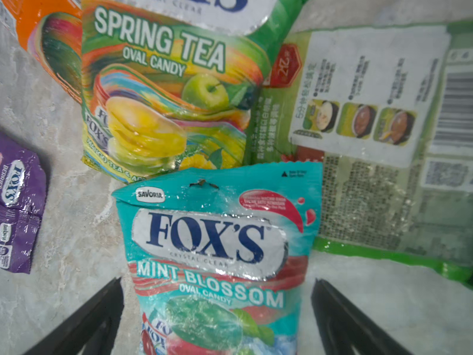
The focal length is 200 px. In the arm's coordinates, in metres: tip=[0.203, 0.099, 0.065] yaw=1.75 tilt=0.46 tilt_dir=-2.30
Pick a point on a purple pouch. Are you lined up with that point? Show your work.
Purple pouch: at (2, 230)
Going straight down, the gripper lands at: (231, 272)
Offset right in the image ≈ -0.251 m
Offset up in the image ≈ -0.013 m, after correcting for the viewing angle (in raw pixels, the point is above the landing spot)
Image right, in the arm's axes = (cos(yaw), sin(yaw)) = (cos(1.75), sin(1.75)) = (-0.178, 0.984)
Image up, in the arm's axes = (-sin(yaw), cos(yaw)) = (-0.984, -0.178)
Move = offset right · image right + offset up · image up = -0.251 · (-0.178, 0.984) + (-0.013) · (-0.984, -0.178) = (0.057, -0.245) m
Goal = tip + move = (0.203, 0.099) + (0.057, -0.245) = (0.260, -0.146) m
Distance to move = √(0.057² + (-0.245)²) = 0.252 m
Lined up (within 0.02 m)? 0.252 ≥ 0.02, so no
